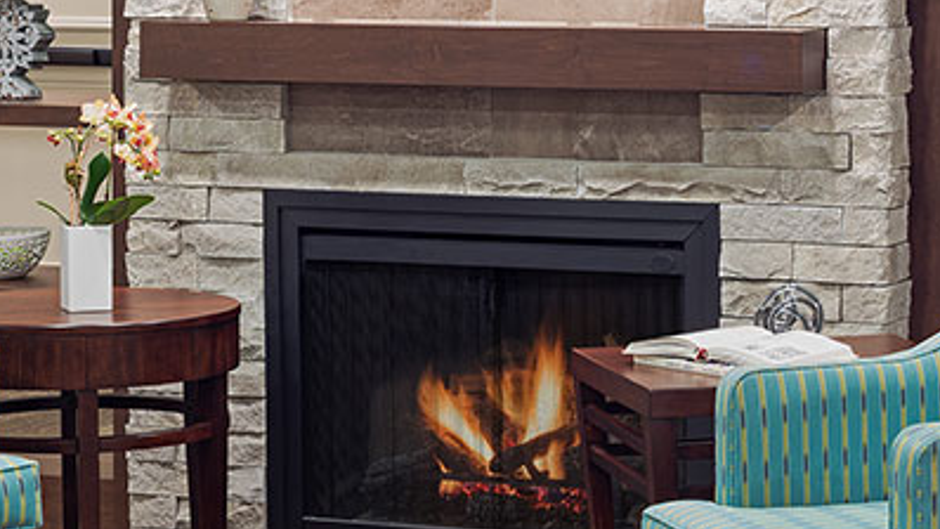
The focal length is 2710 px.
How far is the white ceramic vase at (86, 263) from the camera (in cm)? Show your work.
Opposite edges: (85, 224), (87, 312)
True size ≈ 17.5 cm
Size in pixels = √((87 − 85)² + (312 − 224)²) = 88 px
Depth = focal length × true size / size in pixels = 2710 × 17.5 / 88 = 538.9 cm
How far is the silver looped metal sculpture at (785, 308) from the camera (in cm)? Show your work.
Opposite edges: (754, 313), (825, 313)
True size ≈ 13.4 cm
Size in pixels = 825 − 754 = 71 px
Depth = focal length × true size / size in pixels = 2710 × 13.4 / 71 = 511.5 cm
